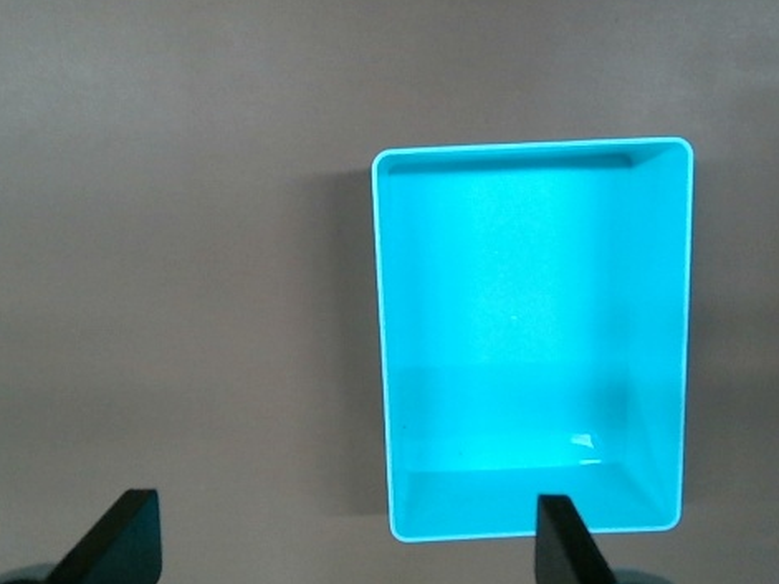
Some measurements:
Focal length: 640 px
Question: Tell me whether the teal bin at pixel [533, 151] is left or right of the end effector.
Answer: Right

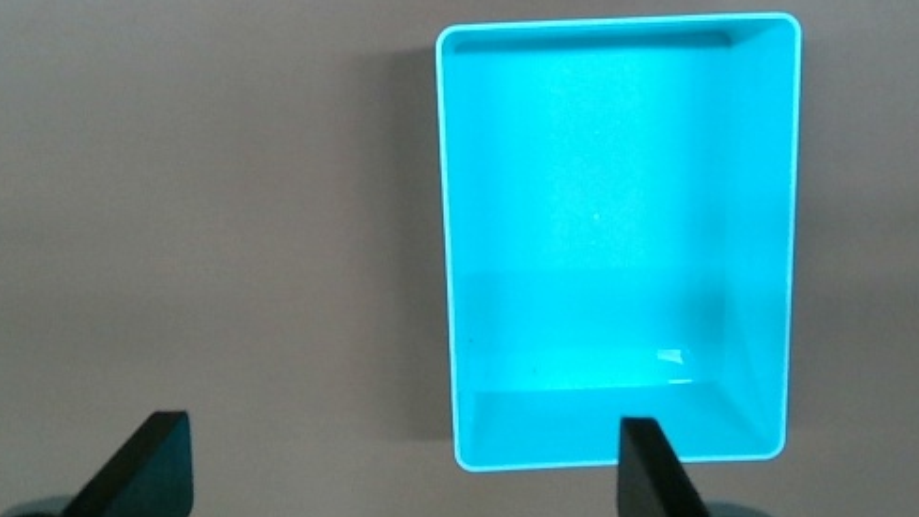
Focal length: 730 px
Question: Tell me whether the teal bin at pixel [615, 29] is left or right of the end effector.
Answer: Right

